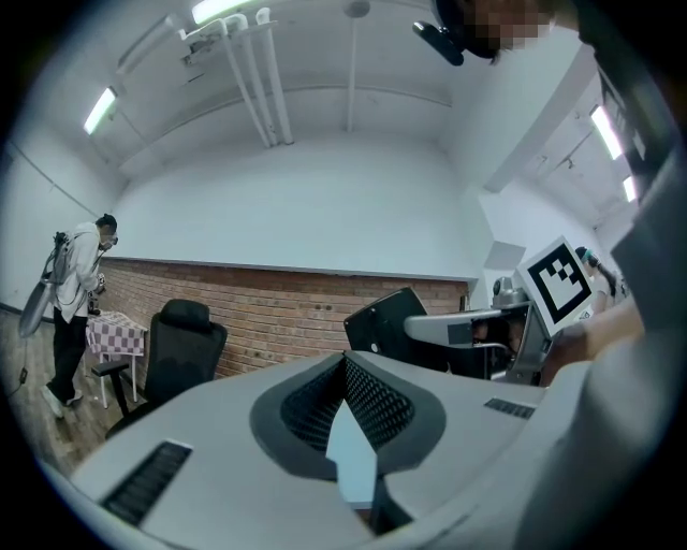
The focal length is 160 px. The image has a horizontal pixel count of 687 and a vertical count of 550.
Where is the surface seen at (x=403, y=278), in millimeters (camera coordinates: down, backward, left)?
(46, -1097, -405)

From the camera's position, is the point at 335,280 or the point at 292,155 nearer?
the point at 335,280

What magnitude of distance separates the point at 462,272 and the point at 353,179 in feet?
3.527

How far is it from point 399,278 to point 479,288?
595 millimetres

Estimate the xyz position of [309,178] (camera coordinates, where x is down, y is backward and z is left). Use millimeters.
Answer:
(-761, -1196, 290)

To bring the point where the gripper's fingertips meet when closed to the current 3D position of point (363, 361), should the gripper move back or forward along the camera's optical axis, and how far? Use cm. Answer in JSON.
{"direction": "back", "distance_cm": 2.1}

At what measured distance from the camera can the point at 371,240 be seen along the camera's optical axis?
1035 millimetres

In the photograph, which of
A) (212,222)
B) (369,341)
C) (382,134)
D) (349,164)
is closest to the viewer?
(369,341)

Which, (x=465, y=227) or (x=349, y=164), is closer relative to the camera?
(x=465, y=227)

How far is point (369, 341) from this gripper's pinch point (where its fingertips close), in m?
0.111

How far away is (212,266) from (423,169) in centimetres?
205.2

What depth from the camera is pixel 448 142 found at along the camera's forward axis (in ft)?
4.336

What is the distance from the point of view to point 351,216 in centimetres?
108.7

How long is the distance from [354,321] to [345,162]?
1463 mm

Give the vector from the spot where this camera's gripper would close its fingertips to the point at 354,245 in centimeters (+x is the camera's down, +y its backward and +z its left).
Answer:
(-22.4, -91.0, -5.3)

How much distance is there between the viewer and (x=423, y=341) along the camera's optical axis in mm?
152

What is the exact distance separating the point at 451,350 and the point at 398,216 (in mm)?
1105

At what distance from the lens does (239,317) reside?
3.263 feet

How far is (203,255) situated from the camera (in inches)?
38.61

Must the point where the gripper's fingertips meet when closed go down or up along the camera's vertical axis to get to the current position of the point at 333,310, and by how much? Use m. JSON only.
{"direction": "down", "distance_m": 0.198}

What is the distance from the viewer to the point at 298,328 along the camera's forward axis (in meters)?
0.989

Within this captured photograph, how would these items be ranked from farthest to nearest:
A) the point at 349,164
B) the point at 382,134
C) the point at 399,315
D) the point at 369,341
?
1. the point at 382,134
2. the point at 349,164
3. the point at 369,341
4. the point at 399,315

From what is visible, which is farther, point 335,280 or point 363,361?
point 335,280

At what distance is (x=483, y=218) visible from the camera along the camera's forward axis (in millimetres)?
901

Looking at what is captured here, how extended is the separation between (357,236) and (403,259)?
1.069 feet

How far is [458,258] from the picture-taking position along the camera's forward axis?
3.335 feet

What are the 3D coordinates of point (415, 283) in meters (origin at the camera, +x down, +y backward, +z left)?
(0.077, -1.088, -0.499)
